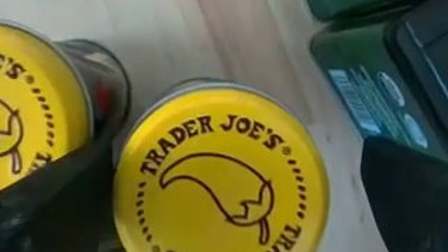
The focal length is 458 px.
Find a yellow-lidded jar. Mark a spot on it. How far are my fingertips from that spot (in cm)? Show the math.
Where the fingertips would meet: at (234, 156), depth ~ 11.0 cm
Yellow-lidded jar: at (219, 189), depth ~ 10.2 cm
Ahead = object depth - fingertip depth = 10.2 - 11.0 = -0.8 cm
Right of the fingertips ~ -0.4 cm
Down from the fingertips ~ 0.6 cm
Total distance = sqrt(ahead**2 + right**2 + down**2) = sqrt((-0.8)**2 + (-0.4)**2 + 0.6**2) = 1.1 cm
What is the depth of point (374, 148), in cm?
10.0
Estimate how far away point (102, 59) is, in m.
0.186
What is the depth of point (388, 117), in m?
0.161
